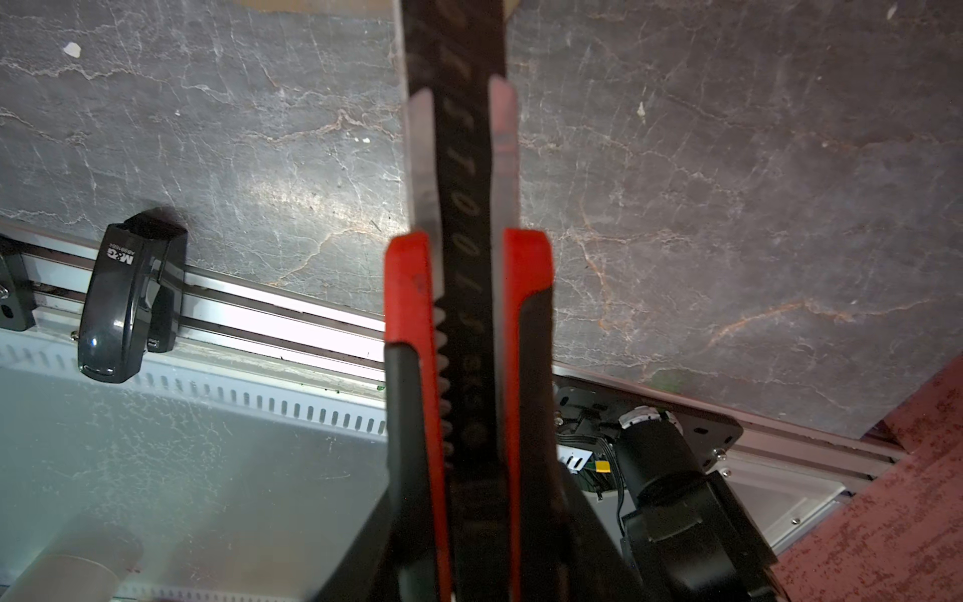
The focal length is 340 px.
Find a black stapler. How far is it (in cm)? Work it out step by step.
Pixel: (131, 302)
Edges: (117, 383), (152, 210)
Size in the image = sqrt((152 - 117)^2 + (383 - 210)^2) = 177 px
Physical size ≈ 11.1 cm
Depth = focal length * physical size / size in the image = 340 * 11.1 / 177 = 21.3 cm
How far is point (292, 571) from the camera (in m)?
0.438
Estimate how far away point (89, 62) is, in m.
0.188
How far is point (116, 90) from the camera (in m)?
0.194
